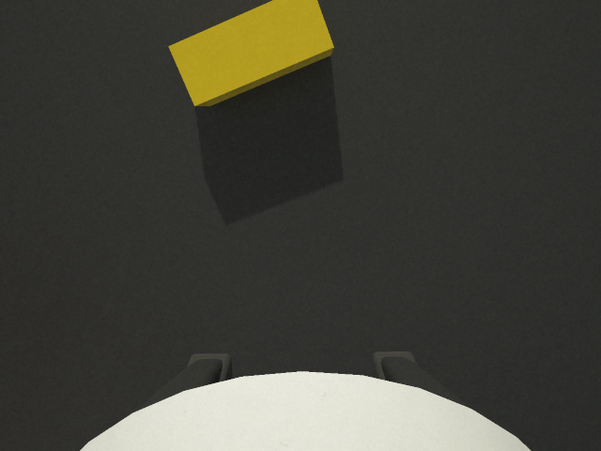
Question: Does the spot at pixel (591, 371) appear closer to the camera than the block at (252, 50) in this picture?
Answer: no

Question: How far from the camera would you say the spot at pixel (507, 197) is?
Answer: Estimated at 23.5 cm.

Question: Find the depth of the spot at pixel (194, 163).
Answer: 23.4 cm or so.

Question: What's the straight distance from the spot at pixel (591, 371) over to the block at (252, 50)?
Answer: About 24.7 cm apart.

Question: What's the z-distance of the spot at pixel (172, 346) from the camera?
Answer: I'd say 25.9 cm.

